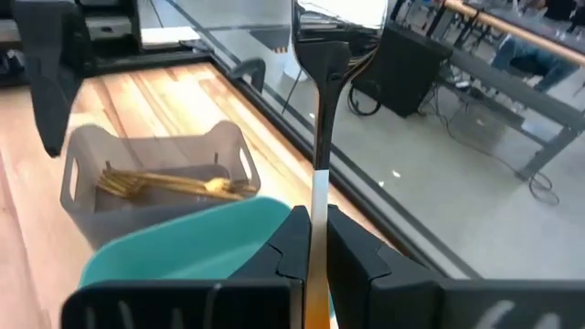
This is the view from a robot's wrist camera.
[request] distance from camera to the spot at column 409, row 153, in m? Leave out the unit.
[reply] 2.10
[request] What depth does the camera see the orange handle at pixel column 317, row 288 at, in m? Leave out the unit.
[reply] 0.09
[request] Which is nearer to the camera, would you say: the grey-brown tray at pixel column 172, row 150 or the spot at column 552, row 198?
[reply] grey-brown tray at pixel column 172, row 150
